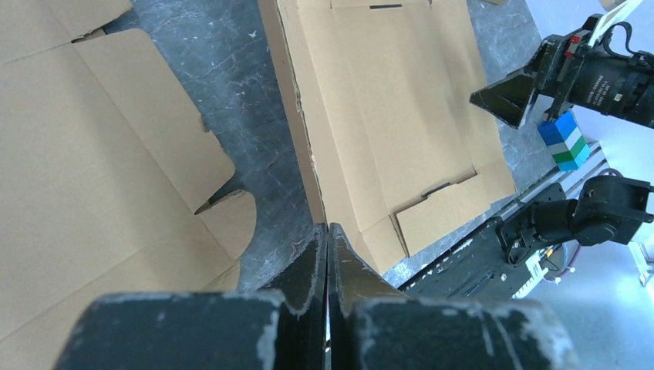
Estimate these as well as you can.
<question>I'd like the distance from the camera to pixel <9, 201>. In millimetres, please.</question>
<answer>I'd say 256 mm.</answer>
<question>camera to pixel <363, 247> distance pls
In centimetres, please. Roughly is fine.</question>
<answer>Around 37 cm.</answer>
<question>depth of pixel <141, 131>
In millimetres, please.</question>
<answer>Close to 300 mm.</answer>
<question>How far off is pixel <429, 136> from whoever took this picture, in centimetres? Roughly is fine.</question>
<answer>Roughly 45 cm.</answer>
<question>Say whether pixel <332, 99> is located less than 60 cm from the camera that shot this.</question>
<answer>Yes</answer>
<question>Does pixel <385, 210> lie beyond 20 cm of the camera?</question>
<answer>Yes</answer>
